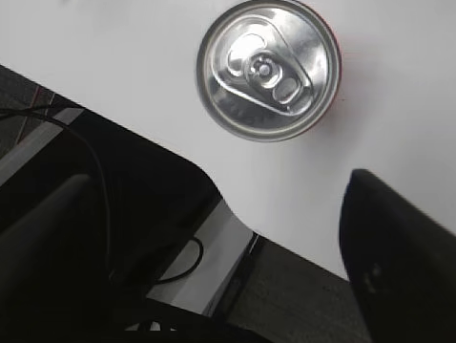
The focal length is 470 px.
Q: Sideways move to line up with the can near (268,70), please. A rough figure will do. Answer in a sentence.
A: The arm's lateral step to align the jaws with the can near (268,70) is 2 centimeters to the right.
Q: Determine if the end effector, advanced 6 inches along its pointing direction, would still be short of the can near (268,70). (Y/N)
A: N.
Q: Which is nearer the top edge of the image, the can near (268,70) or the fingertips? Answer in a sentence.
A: The can near (268,70) is nearer the top of the image than the fingertips.
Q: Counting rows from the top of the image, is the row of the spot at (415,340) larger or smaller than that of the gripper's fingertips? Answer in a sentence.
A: The row number is larger for the spot at (415,340).
